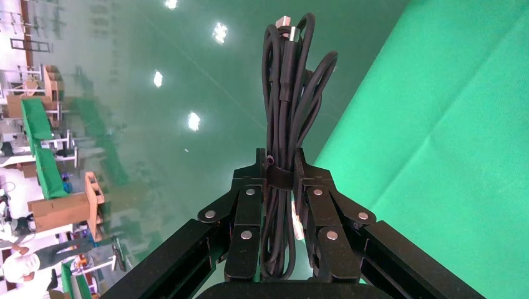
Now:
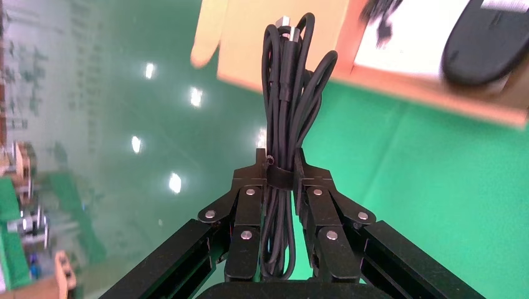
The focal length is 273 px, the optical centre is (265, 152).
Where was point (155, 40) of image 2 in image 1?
out of view
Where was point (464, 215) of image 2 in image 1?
out of view
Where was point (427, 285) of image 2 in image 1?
on the gripper
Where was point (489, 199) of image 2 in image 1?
out of view
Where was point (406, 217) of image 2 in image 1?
[514, 108]
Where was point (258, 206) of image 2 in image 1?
on the gripper
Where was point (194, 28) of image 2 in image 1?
out of view
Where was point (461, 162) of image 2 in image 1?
out of view
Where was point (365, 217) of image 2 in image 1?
on the gripper
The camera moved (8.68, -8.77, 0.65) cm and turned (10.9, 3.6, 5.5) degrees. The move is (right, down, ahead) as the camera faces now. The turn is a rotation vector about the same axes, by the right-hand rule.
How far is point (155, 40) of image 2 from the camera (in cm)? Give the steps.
Same point in image 1: out of view, so can't triangulate
Depth by eye ≈ 58.6 cm
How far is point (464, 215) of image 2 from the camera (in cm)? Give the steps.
Same point in image 1: out of view, so can't triangulate
Depth by eye ≈ 27.2 cm
